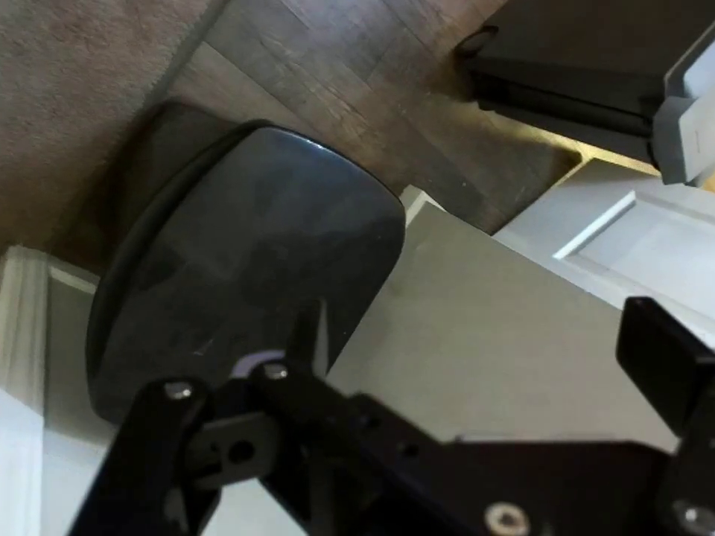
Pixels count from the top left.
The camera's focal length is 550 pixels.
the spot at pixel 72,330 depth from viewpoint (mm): 874
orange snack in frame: false
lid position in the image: 259,253
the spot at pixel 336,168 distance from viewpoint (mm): 583
